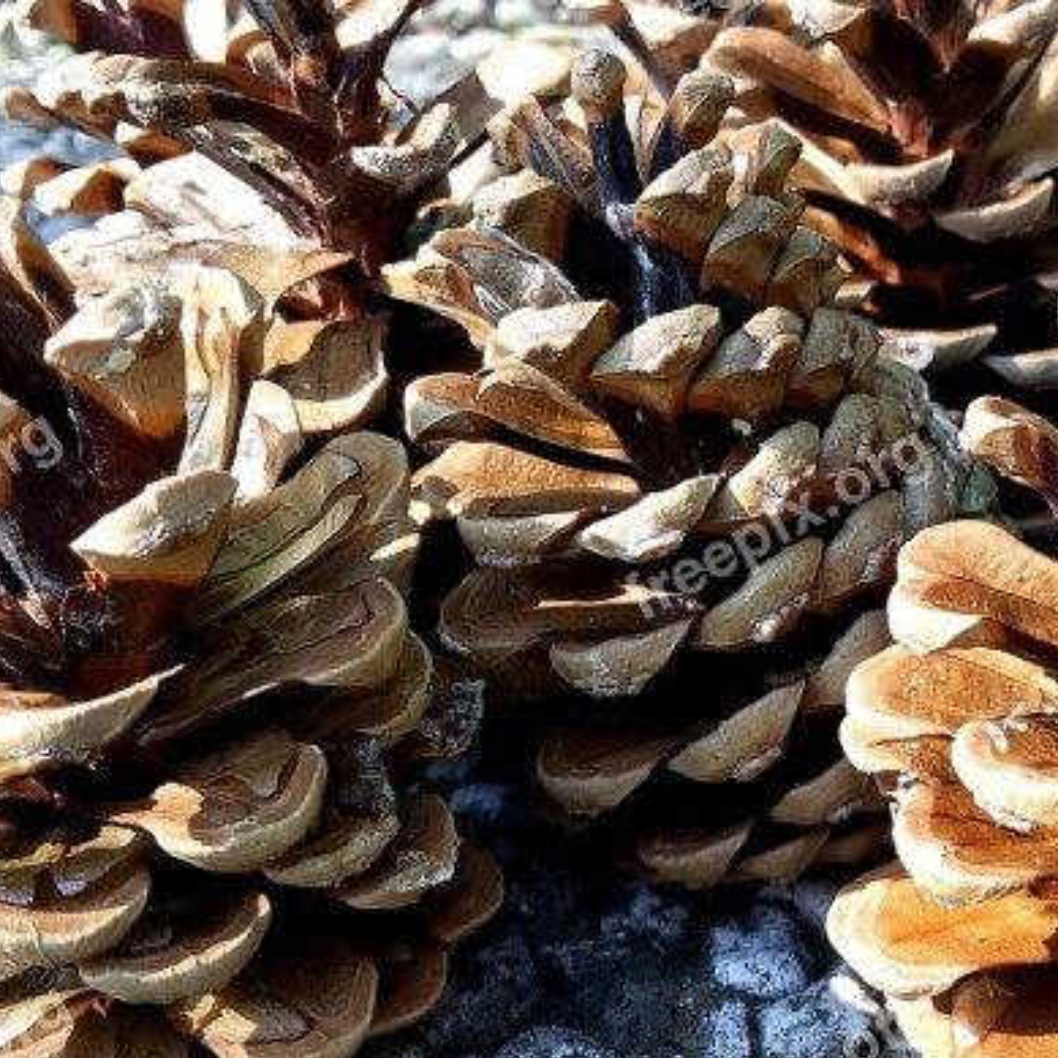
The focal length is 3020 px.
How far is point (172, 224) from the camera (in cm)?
27.7
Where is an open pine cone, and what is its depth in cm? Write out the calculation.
Pixel: (667, 477)
Endpoints: (594, 53), (741, 877)
Size in pixels = √((741 − 594)² + (877 − 53)²) = 837 px
Physical size ≈ 7.0 cm
Distance = focal length × physical size ÷ size in pixels = 3020 × 7.0 ÷ 837 = 25.3 cm
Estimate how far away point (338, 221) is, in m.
0.268
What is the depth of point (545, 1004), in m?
0.263
